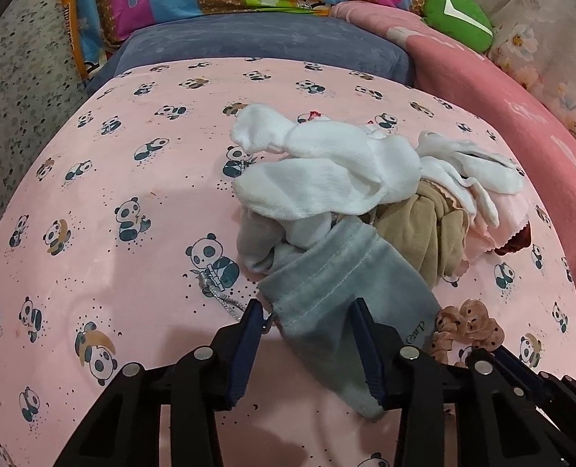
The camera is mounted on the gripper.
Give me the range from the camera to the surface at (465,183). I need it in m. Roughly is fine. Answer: 0.13 m
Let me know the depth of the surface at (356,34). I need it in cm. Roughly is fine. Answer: 52 cm
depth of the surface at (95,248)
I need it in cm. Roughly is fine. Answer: 14 cm
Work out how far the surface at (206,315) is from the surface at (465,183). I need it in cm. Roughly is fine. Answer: 17 cm
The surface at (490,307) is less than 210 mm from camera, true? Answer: Yes
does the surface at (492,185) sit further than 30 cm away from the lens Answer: No
